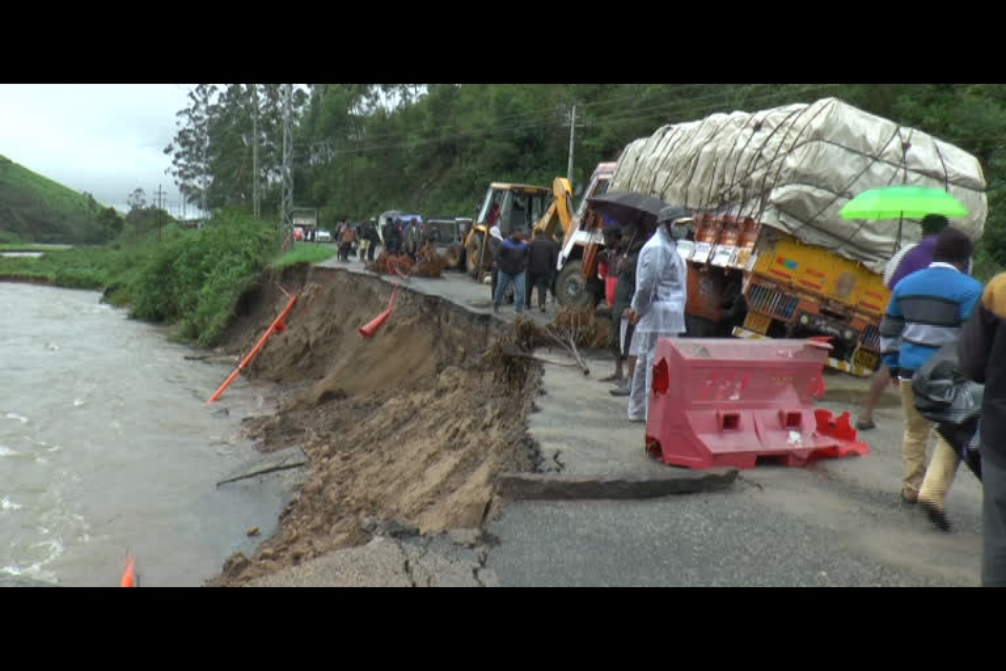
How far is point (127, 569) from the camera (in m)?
7.527
